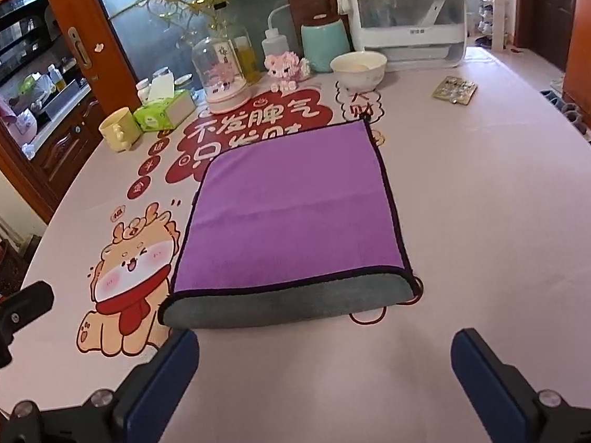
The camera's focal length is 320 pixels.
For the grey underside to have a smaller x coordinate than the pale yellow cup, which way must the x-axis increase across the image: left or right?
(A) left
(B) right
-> (A)
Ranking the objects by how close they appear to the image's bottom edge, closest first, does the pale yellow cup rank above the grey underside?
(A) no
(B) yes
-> (A)
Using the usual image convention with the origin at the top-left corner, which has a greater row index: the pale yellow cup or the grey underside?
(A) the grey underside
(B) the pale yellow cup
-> (A)
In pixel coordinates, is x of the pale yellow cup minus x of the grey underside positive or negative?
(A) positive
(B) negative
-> (B)
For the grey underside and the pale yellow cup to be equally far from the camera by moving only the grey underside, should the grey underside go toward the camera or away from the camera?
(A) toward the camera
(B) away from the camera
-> (B)
